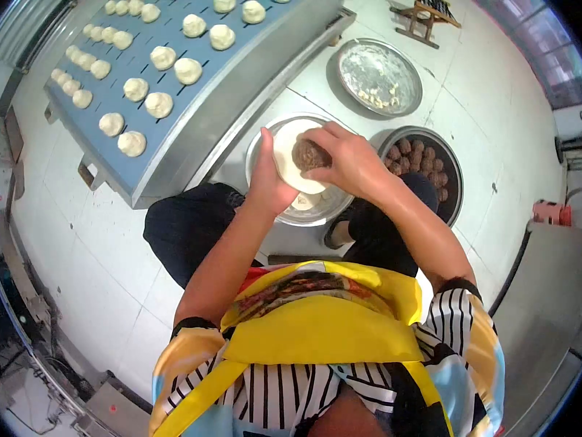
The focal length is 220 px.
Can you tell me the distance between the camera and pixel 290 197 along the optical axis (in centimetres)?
35.0

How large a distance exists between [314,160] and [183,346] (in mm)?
309

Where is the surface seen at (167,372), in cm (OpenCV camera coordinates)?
(-15.5, 20.0, 20.2)

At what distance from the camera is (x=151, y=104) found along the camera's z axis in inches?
15.54

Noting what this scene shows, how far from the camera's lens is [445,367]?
15.3cm

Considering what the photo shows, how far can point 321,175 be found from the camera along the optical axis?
0.30 meters

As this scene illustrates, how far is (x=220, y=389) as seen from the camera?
170mm

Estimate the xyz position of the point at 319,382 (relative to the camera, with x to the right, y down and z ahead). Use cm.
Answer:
(3.1, 16.1, 17.4)

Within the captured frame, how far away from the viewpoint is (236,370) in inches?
7.67

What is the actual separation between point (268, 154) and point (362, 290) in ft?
0.99

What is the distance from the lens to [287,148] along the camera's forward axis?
0.34 metres

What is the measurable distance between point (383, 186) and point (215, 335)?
29.5cm

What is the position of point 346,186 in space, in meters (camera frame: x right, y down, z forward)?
(0.073, -0.041, 0.284)

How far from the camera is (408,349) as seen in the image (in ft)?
0.68

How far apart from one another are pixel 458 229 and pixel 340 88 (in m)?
0.86

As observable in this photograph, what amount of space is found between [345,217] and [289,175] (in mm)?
485

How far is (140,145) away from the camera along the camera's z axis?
1.415ft
